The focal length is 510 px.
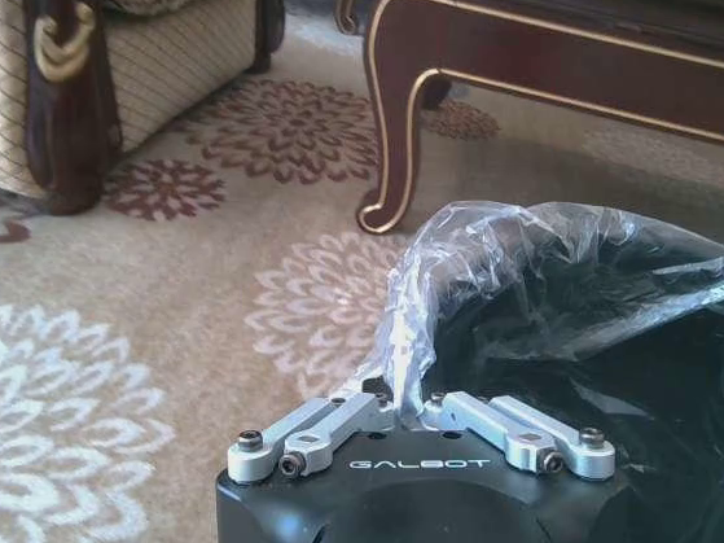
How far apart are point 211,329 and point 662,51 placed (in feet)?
2.337

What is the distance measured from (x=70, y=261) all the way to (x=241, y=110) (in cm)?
63.9

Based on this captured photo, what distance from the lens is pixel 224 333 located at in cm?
70.0

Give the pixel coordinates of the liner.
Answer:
[504,265]

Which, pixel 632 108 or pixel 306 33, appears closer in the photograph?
pixel 632 108

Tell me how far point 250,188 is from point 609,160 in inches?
39.05

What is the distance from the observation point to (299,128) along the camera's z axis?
48.54 inches

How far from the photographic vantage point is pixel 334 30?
1935 mm

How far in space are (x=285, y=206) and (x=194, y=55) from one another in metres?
0.406

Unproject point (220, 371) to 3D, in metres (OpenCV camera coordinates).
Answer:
(-0.179, 0.127, 0.652)

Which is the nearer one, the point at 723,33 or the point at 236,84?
the point at 723,33

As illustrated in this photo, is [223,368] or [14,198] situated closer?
[223,368]

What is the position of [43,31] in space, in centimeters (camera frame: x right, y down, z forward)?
(-41.5, -31.2, 66.9)

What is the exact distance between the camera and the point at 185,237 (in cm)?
84.7

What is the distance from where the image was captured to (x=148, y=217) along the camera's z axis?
876 millimetres

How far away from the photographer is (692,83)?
0.674m

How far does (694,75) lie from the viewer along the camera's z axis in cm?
66.8

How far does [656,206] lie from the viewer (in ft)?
3.935
